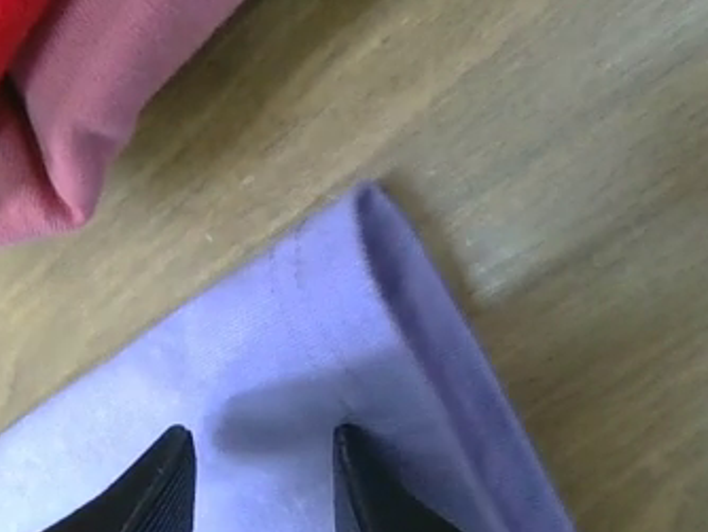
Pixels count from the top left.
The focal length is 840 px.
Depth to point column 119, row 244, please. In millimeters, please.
Around 170 mm.

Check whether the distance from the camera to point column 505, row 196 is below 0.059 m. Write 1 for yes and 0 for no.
0

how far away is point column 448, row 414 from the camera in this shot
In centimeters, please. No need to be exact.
Approximately 14 cm.

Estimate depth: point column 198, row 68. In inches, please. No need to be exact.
I'd estimate 6 in.

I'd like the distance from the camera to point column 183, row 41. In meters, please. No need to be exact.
The depth is 0.11 m.

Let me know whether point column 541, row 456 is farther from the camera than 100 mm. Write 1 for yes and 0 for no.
1

